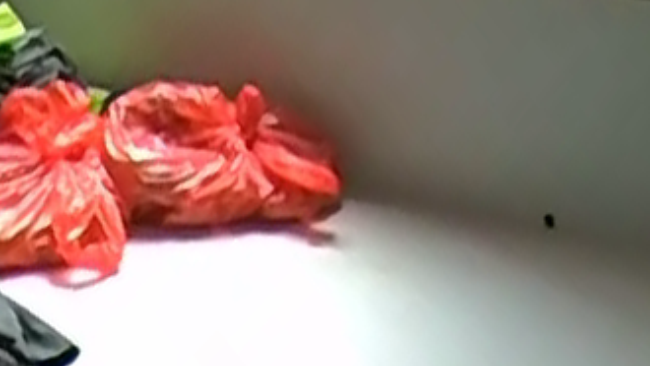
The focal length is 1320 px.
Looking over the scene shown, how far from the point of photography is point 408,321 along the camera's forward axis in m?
1.009

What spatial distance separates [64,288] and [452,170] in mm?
450

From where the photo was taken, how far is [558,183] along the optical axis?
132.1 centimetres

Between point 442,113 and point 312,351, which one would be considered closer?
point 312,351

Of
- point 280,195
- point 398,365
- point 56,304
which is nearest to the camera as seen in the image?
point 398,365

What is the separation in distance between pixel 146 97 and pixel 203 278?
25.2 centimetres

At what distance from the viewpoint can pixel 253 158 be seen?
125.5 centimetres

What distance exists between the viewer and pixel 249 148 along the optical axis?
1264mm

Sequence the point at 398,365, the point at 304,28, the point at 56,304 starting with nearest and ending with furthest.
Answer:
the point at 398,365 → the point at 56,304 → the point at 304,28

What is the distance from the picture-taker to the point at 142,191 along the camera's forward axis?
120.7 centimetres

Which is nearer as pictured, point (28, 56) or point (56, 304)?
point (56, 304)

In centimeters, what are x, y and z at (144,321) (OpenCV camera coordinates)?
(-14.6, 11.3, 108.7)

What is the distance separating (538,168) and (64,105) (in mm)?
466

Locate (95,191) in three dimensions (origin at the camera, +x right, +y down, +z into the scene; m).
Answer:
(-0.199, 0.008, 1.170)

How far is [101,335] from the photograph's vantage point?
1.080 meters

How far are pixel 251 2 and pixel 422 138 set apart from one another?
230mm

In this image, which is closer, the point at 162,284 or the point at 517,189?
the point at 162,284

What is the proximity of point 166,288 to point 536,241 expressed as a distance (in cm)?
36.1

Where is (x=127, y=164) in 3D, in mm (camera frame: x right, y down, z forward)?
(-178, -16, 1213)

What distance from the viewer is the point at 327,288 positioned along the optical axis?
41.70 inches

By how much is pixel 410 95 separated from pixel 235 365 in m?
0.420

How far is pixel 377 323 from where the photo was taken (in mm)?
1007

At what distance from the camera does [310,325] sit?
1024mm
